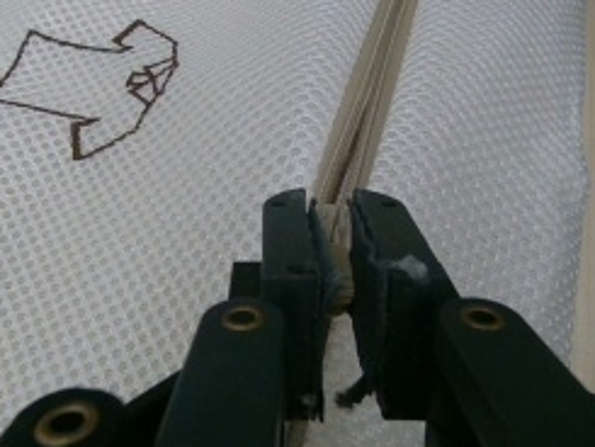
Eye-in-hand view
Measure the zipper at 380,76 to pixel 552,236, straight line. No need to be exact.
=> around 8cm
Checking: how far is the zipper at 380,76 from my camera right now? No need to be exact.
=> around 19cm
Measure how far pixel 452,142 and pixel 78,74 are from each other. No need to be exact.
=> around 13cm
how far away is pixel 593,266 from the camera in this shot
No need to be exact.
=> around 17cm
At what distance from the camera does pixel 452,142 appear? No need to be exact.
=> around 17cm
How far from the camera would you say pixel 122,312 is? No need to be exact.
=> around 15cm
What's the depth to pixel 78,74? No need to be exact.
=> around 19cm
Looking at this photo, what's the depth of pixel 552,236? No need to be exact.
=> around 17cm
